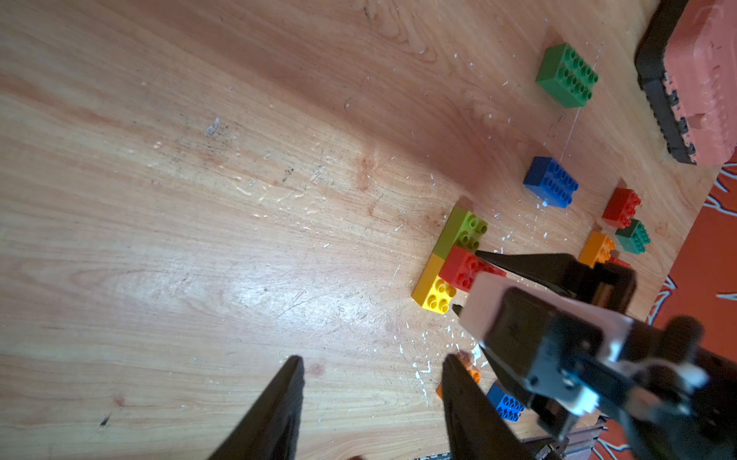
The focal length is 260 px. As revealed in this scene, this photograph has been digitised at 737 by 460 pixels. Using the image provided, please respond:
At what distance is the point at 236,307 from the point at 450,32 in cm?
26.1

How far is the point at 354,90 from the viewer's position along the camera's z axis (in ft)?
0.616

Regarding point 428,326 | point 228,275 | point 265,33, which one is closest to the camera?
point 265,33

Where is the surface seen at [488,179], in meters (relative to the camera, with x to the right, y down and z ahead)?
(0.122, -0.043, 0.269)

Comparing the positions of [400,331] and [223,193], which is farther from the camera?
[400,331]

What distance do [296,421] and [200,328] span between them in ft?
0.440

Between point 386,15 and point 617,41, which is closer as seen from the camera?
point 386,15

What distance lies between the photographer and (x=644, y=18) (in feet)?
1.052

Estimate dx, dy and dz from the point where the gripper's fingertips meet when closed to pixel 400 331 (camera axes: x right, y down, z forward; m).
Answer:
(0.030, 0.054, 0.171)

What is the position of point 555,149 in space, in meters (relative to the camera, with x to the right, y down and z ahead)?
(0.218, -0.082, 0.305)

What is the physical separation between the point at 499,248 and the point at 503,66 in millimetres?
180

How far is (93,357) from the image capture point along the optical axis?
0.522 feet

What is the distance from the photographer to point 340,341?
0.237 metres

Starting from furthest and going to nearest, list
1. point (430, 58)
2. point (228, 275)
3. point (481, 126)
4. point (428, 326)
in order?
point (428, 326) → point (481, 126) → point (430, 58) → point (228, 275)

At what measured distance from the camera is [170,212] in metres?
0.158

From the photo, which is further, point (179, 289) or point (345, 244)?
point (345, 244)

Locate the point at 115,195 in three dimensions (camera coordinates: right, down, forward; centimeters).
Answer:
(-14.5, -1.5, 14.5)

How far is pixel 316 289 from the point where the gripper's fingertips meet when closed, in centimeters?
12.7

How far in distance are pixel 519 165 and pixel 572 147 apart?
96 millimetres

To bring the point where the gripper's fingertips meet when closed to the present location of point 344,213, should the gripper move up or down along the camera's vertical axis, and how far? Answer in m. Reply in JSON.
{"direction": "up", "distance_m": 0.058}

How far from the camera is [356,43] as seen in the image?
18.0cm

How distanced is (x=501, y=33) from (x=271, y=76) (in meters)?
0.205

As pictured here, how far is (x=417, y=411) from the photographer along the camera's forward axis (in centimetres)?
31.0

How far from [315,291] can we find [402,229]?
9.2 cm

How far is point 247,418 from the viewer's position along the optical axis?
0.219 ft

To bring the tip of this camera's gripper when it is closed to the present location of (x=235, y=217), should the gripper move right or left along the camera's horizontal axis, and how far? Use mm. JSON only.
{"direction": "left", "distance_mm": 92}

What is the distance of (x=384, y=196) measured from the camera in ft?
0.721
